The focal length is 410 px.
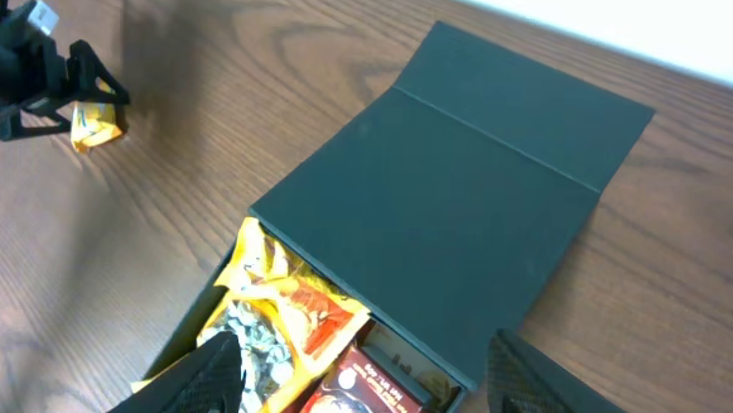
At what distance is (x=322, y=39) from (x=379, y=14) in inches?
2.51

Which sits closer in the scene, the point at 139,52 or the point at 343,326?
the point at 343,326

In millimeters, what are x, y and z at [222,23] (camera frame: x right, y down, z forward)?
(-169, -215, 477)

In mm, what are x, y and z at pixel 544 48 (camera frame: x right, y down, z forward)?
(154, -136, 357)

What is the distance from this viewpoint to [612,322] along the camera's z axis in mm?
295

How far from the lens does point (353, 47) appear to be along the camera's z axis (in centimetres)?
41.5

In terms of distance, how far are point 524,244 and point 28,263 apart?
56.3 cm

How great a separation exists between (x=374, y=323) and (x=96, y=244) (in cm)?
35.0

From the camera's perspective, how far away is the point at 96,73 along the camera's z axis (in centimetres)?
44.3

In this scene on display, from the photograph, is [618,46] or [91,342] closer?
[618,46]

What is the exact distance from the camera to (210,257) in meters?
0.410

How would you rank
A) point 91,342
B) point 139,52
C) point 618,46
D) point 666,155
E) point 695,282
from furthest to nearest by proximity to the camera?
1. point 139,52
2. point 91,342
3. point 618,46
4. point 666,155
5. point 695,282

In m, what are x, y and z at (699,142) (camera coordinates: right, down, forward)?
(0.246, -0.047, 0.305)

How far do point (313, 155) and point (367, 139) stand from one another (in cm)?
4.8

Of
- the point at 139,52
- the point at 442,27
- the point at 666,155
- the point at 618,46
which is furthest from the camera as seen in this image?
the point at 139,52

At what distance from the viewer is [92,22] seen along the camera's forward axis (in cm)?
55.3

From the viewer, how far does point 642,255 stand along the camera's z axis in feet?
0.982

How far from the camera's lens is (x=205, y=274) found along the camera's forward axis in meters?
0.407

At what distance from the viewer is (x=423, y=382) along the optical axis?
0.295m

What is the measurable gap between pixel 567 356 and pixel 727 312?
0.347 ft

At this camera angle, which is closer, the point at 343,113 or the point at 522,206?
the point at 522,206

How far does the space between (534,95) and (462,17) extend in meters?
0.106

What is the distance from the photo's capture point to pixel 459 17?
38.8 centimetres
